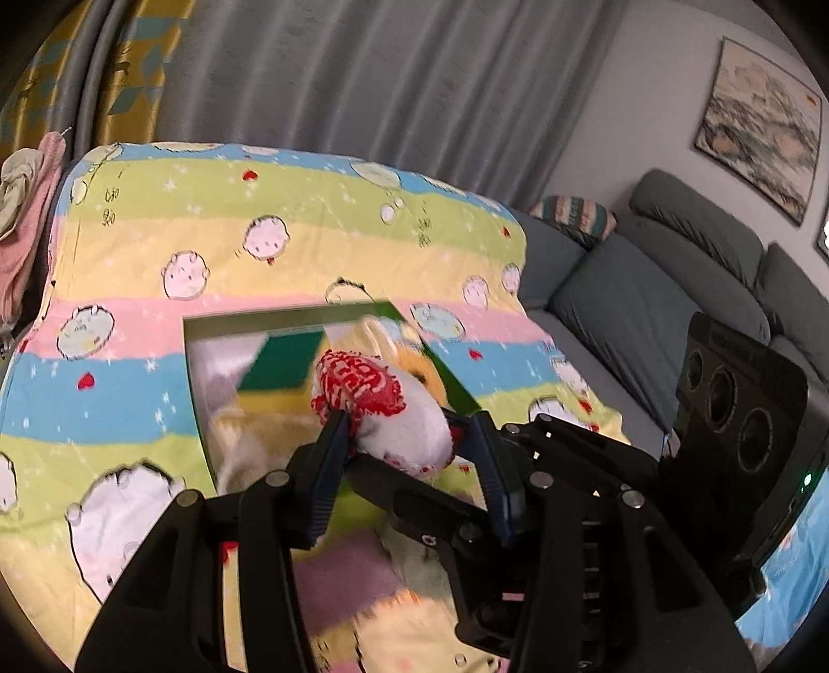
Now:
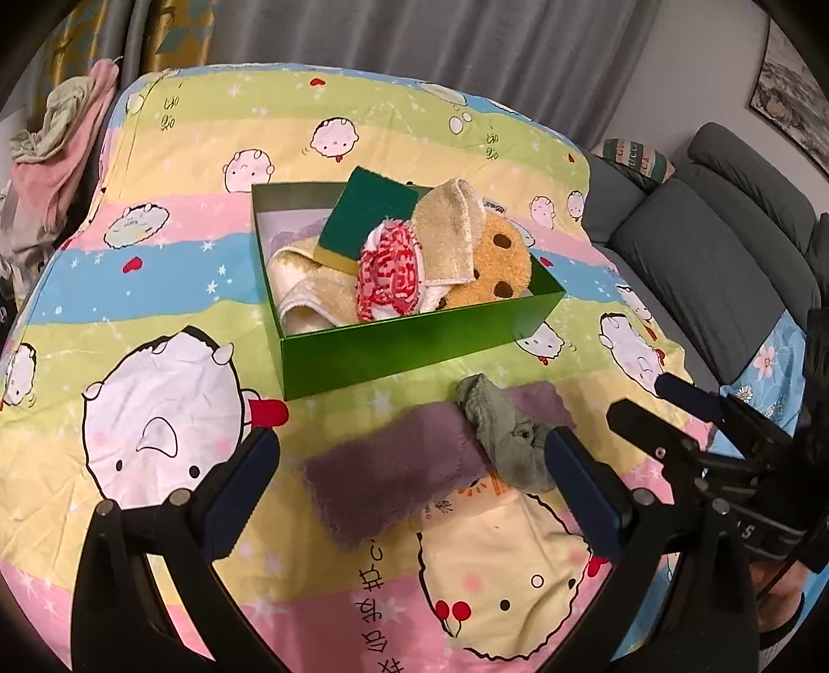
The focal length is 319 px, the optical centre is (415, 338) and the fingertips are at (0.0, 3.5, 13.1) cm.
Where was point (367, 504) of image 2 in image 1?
[311, 615]
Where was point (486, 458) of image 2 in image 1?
[399, 579]
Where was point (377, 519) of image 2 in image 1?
[319, 626]
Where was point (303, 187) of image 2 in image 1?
[228, 319]
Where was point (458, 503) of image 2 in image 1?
[381, 611]
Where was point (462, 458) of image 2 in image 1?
[381, 579]
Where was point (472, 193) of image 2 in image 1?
[381, 330]
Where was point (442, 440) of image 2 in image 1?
[363, 566]
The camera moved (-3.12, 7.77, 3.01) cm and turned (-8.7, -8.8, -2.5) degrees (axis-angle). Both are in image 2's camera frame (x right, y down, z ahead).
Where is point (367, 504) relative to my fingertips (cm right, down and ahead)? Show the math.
Match in image 1: (311, 615)
Lens distortion: too large to triangulate
Depth by eye: about 16.7 cm
Right of the camera: about -2.9 cm
Down from the camera: about 9.7 cm
Offset = (right, down, depth) - fingertips = (-2.9, 9.7, 16.7) - (0.0, 3.5, 13.1) = (-2.9, 6.2, 3.6) cm
Is that point where the fingertips would close? no
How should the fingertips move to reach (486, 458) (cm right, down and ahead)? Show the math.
Match in image 1: (399, 579)
Lens distortion: too large to triangulate
Depth by eye: about 19.1 cm
Right of the camera: about 4.6 cm
Down from the camera: about 7.7 cm
Offset = (right, down, depth) - fingertips = (4.6, 7.7, 19.1) - (0.0, 3.5, 13.1) = (4.6, 4.2, 6.0) cm
Is that point where the fingertips would close? no
